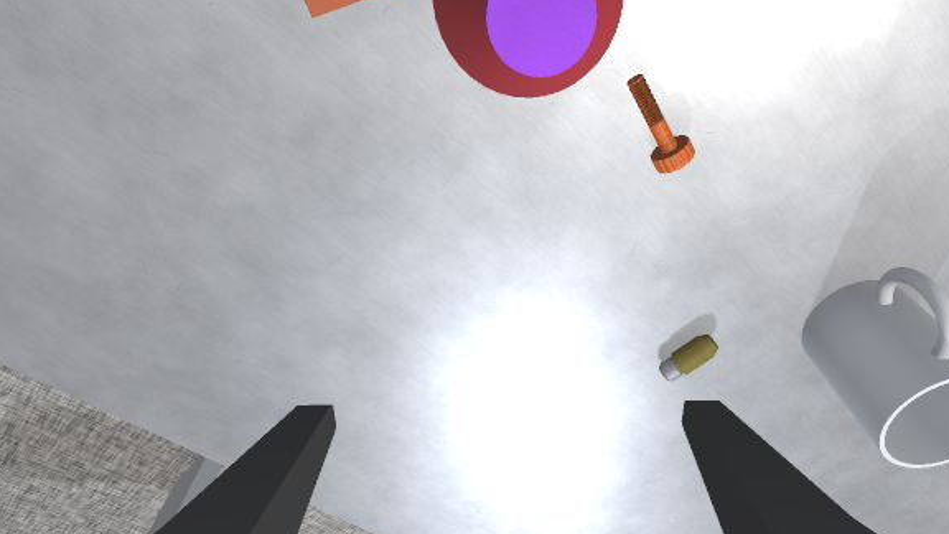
**In the tool frame, what's the up-or-down component of the offset to the bolt from the tool axis? I need it in centimetres. Just the number. Use signs: + is up.**
2.1

**How far sideways must you move the gripper to be aligned with the mug? I need it in centimetres. Just the number. Positive means right.**
23.8

**What is the depth value of the plug? I need it in centimetres. Just the number.**
41.2

**how far do the fingers have to go forward to get to the bolt
I need it in centimetres. Just the number.**
22.8

**Do we move right or left to line up with the plug?**
right

